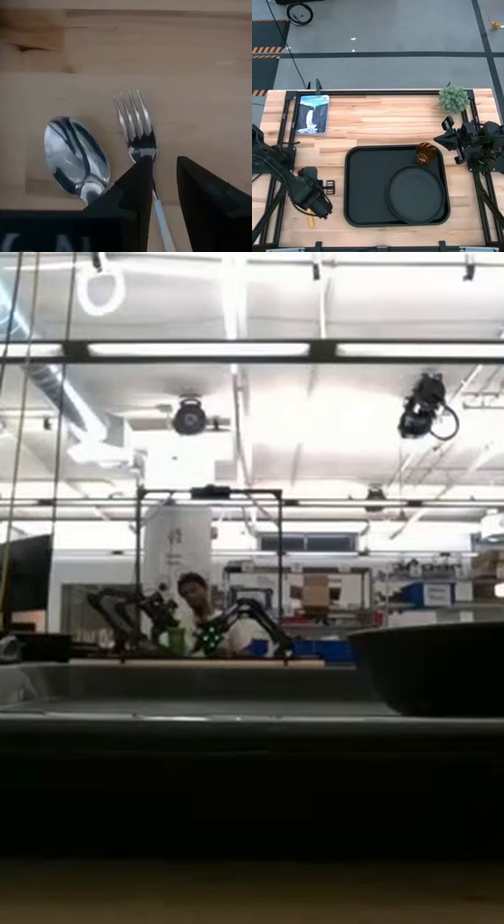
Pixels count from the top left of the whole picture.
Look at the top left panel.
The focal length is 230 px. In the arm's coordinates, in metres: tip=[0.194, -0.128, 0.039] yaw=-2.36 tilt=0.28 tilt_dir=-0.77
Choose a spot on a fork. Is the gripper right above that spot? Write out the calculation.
Fork: at (138, 133)
Spot straight below the gripper: (160, 149)
Error right in the image ≈ -0.016 m
Error up in the image ≈ 0.013 m
Image right, in the arm's axes = (cos(yaw), sin(yaw)) = (cos(-2.36), sin(-2.36)) = (-0.710, -0.704)
Image up, in the arm's axes = (-sin(yaw), cos(yaw)) = (0.704, -0.710)
Move = error right · image right + error up · image up = -0.016 · (-0.710, -0.704) + 0.013 · (0.704, -0.710) = (0.021, 0.002) m
Target = tip + move = (0.194, -0.128) + (0.021, 0.002) = (0.215, -0.126) m
Distance to move = √(0.021² + 0.002²) = 0.021 m
Lined up (within 0.02 m)? 0.021 ≥ 0.02, so no
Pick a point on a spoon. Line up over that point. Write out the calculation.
Spoon: at (77, 157)
Spot straight below the gripper: (160, 149)
Error right in the image ≈ -0.059 m
Error up in the image ≈ -0.004 m
Image right, in the arm's axes = (cos(yaw), sin(yaw)) = (cos(-2.36), sin(-2.36)) = (-0.710, -0.704)
Image up, in the arm's axes = (-sin(yaw), cos(yaw)) = (0.704, -0.710)
Move = error right · image right + error up · image up = -0.059 · (-0.710, -0.704) + (-0.004) · (0.704, -0.710) = (0.039, 0.044) m
Target = tip + move = (0.194, -0.128) + (0.039, 0.044) = (0.233, -0.084) m
Distance to move = √(0.039² + 0.044²) = 0.059 m
Lined up before moving (within 0.02 m)? 0.059 ≥ 0.02, so no
